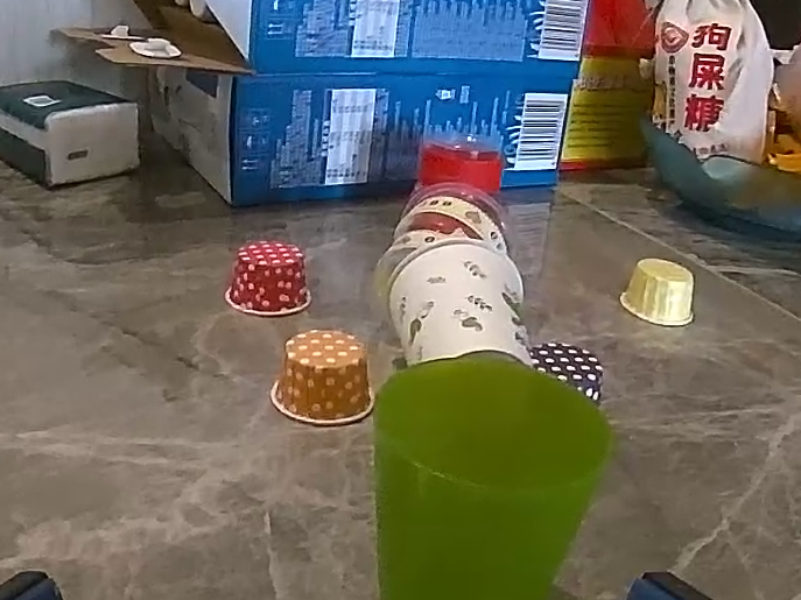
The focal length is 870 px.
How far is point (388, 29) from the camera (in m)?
0.611
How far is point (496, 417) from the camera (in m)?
0.284
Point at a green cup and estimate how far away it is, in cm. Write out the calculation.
Location: (489, 451)
Endpoints: (377, 508), (588, 503)
Size in pixels = sqrt((588 - 377)^2 + (508 - 503)^2) = 211 px
Real size ≈ 6.3 cm
Distance from the camera = focal length * real size / size in pixels = 870 * 6.3 / 211 = 26.0 cm
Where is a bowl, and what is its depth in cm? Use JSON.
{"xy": [773, 204], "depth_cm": 63.5}
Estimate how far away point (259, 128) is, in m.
0.613
